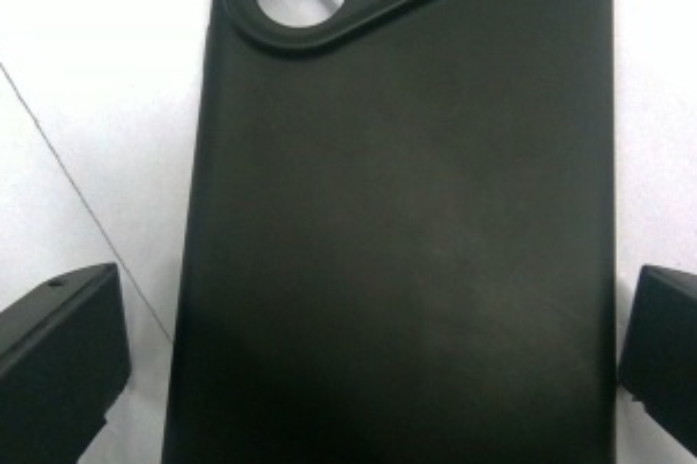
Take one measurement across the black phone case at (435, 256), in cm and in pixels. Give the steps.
Actual span ≈ 8.1 cm
Edge pixels: (185, 256), (612, 256)
Apparent span = 612 − 185 = 427 px
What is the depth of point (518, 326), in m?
0.085
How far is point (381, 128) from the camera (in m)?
0.098
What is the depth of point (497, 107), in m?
0.098
